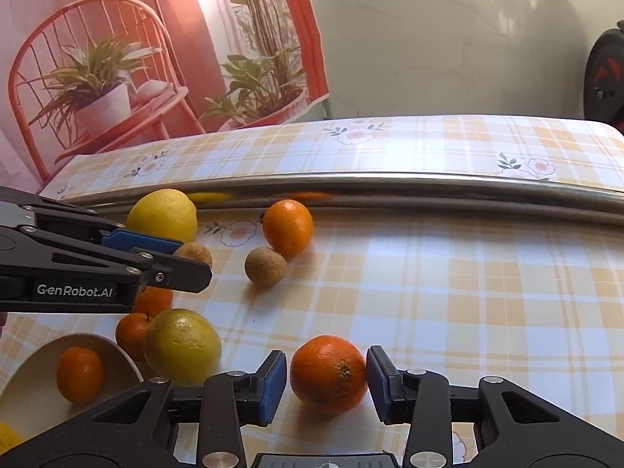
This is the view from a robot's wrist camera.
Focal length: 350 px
Q1. If every pixel's x is replaced by the image width minus x, which side of the large orange at (x=326, y=372) does the big lemon at (x=182, y=346) land on, right or left?
A: right B: left
A1. A: right

Q2. Which direction, right or left, would the big lemon at (x=182, y=346) need to go to end up on the other side of the large orange at (x=326, y=372) as seen by the camera?
A: left B: right
A2. B: right

